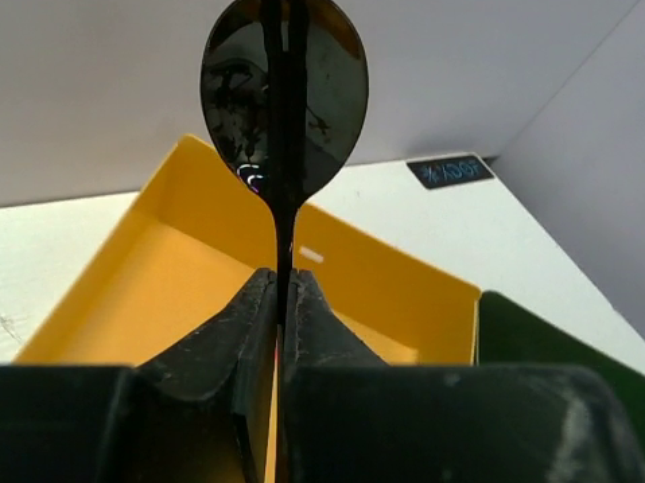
Which one's further back, the yellow tray at pixel (166, 284) or pixel (459, 175)? -> pixel (459, 175)
Which one's further back, pixel (181, 92) or the dark spoon at pixel (283, 96)? -> pixel (181, 92)
Which one's further back, pixel (163, 363) or pixel (555, 205)? -> pixel (555, 205)
